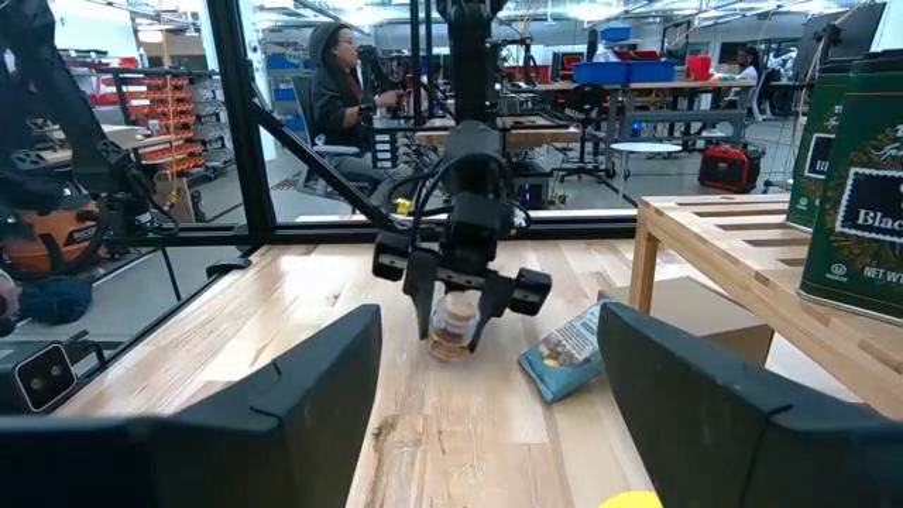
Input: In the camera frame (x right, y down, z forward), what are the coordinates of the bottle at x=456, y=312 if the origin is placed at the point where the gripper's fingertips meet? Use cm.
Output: [-0.5, 3.2, 29.0]
